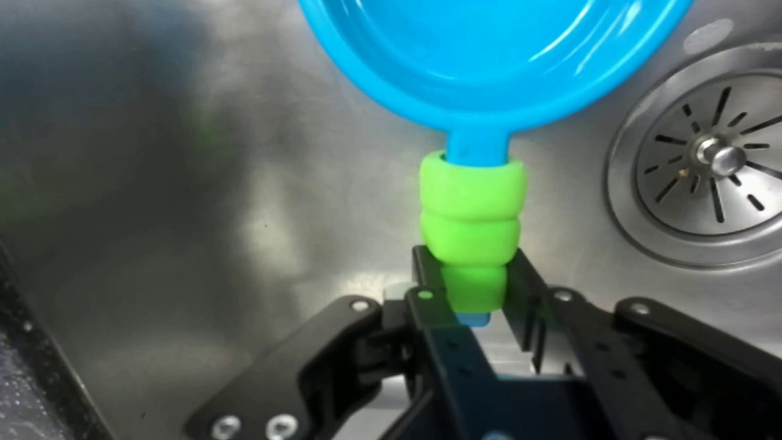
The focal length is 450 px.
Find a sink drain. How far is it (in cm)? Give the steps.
Location: (693, 179)
Endpoints: (694, 63), (694, 264)
Span in pixels = 264 − 63 = 201 px
Actual span ≈ 10.5 cm
Distance from the camera = focal length × actual span / span in pixels = 450 × 10.5 / 201 = 23.5 cm
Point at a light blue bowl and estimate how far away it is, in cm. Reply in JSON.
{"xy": [484, 68], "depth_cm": 15.4}
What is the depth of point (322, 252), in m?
0.270
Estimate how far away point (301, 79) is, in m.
0.223
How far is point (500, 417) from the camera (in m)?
0.074
